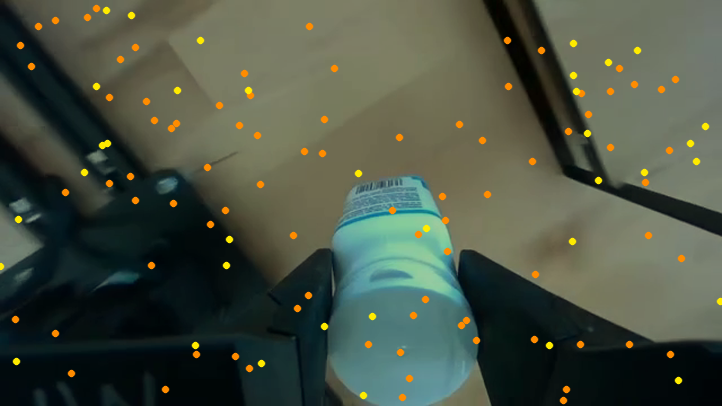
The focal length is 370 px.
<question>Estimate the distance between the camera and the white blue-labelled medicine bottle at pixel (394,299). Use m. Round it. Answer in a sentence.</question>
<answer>Along the camera's viewing axis, the white blue-labelled medicine bottle at pixel (394,299) is 0.09 meters out.</answer>
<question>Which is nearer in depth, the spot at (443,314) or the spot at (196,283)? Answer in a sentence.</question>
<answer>Of the spot at (443,314) and the spot at (196,283), the lower depth value goes to the spot at (443,314).</answer>
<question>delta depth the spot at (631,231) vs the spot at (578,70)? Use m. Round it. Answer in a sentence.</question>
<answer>Along the viewing axis, the spot at (631,231) lies beyond the spot at (578,70) by 0.09 meters.</answer>
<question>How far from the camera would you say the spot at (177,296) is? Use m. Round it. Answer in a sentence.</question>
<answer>Relative to the camera, the spot at (177,296) sits at a depth of 0.21 meters.</answer>
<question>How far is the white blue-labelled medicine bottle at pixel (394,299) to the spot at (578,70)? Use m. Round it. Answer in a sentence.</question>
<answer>The direct distance between the white blue-labelled medicine bottle at pixel (394,299) and the spot at (578,70) works out to 0.17 meters.</answer>
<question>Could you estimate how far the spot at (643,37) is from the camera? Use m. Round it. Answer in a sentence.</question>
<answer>Relative to the camera, the spot at (643,37) sits at a depth of 0.19 meters.</answer>
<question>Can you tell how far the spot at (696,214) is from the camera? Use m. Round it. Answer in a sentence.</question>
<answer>Looking through the camera, the spot at (696,214) is about 0.16 meters away.</answer>
